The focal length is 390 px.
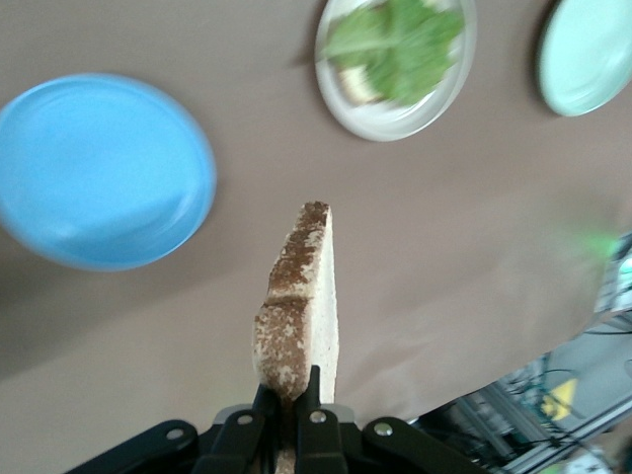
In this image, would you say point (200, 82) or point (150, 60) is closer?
point (150, 60)

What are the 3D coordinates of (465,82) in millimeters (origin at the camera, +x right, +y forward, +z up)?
(202, 527, 209)

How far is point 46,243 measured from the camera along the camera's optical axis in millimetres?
400

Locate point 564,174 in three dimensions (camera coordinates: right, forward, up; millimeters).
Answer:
(436, 681, 109)

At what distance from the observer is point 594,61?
58.7cm

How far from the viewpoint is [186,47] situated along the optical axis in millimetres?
390

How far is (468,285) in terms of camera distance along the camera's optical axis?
0.71m

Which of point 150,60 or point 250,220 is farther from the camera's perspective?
point 250,220

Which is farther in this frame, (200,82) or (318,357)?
(200,82)

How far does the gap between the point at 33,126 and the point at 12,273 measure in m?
0.17

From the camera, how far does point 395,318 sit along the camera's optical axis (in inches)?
26.80

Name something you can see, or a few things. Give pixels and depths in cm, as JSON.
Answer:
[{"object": "slice", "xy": [300, 306], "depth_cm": 14.2}]

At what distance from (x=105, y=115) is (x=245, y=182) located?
0.16 m

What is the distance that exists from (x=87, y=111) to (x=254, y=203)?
19.9 centimetres

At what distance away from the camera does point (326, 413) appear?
119 mm

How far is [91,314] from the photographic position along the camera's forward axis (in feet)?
1.55

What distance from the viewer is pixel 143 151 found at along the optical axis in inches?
16.09

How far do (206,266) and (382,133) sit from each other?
28.1 cm
